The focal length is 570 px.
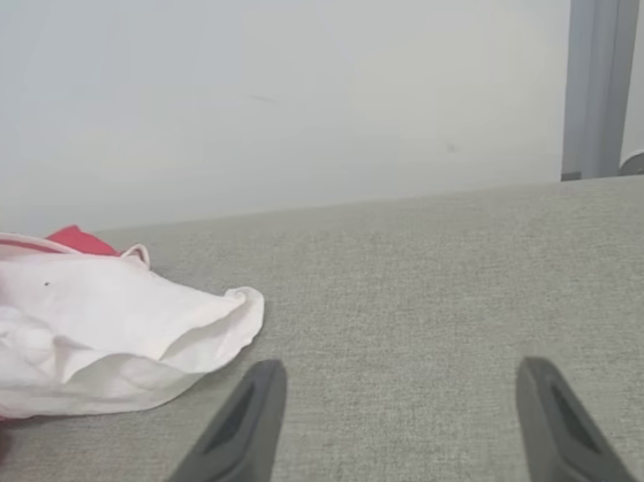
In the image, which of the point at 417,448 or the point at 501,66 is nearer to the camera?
the point at 417,448

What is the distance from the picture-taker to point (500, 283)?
0.859 feet

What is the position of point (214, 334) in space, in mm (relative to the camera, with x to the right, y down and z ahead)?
(-48, 42, 259)

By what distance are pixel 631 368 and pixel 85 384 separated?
0.219 m

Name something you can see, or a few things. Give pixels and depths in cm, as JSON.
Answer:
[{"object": "pale wall", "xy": [113, 15], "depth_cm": 43.5}]

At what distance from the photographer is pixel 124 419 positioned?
24.9cm

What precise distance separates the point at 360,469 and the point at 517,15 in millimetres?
341

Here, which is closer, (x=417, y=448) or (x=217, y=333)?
(x=417, y=448)

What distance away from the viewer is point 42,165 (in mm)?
513

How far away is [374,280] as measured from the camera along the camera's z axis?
284 mm

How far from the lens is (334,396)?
23.2 cm

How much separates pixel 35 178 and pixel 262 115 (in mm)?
212

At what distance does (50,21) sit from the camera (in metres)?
0.441

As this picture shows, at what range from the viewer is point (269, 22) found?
1.397ft

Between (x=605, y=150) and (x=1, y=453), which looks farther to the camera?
(x=605, y=150)

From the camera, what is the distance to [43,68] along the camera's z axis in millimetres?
464

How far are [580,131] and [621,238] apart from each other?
267mm

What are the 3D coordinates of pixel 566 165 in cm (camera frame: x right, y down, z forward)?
(21.7, -6.8, 49.0)
